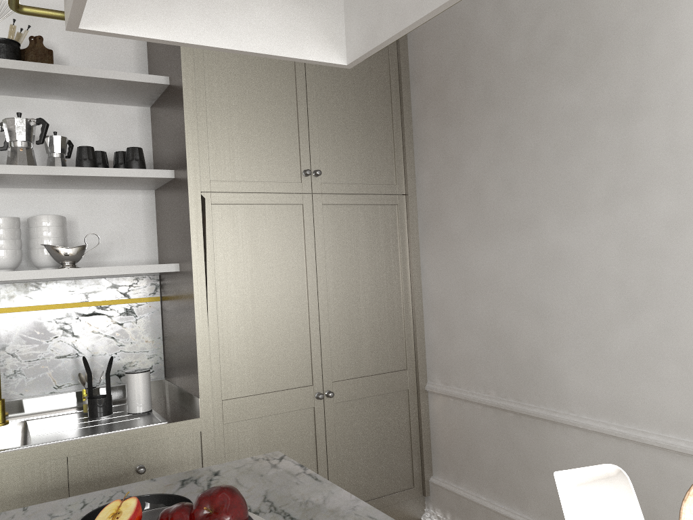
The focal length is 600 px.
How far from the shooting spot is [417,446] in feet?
8.95

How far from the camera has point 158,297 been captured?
267 centimetres

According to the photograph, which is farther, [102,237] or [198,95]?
[102,237]

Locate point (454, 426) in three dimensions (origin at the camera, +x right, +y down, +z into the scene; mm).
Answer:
(466, 720, 2592)

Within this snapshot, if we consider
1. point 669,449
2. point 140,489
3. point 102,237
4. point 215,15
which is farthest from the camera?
point 102,237

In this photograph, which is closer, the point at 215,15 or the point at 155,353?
the point at 215,15

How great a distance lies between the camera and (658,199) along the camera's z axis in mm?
1749

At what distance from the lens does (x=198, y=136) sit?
2275 millimetres

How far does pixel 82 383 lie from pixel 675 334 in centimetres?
213

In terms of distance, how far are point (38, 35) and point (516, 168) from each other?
1.92 m

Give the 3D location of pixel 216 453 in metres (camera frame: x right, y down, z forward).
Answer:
(-0.49, 0.73, 2.26)

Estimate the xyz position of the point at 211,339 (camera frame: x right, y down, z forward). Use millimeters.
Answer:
(-511, 301, 2270)

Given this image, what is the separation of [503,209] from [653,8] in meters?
0.82

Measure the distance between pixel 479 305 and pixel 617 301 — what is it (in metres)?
0.63

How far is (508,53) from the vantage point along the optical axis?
7.32 ft

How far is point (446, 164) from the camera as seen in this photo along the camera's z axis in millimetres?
2558

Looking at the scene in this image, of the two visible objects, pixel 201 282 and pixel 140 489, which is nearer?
pixel 140 489

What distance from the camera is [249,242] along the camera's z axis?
7.77 feet

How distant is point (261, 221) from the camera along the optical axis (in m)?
2.40

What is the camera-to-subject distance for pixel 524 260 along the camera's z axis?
2204mm

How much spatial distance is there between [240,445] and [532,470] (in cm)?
110

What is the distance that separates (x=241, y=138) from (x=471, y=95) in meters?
0.94

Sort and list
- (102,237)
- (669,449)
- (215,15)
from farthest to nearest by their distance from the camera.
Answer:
1. (102,237)
2. (669,449)
3. (215,15)
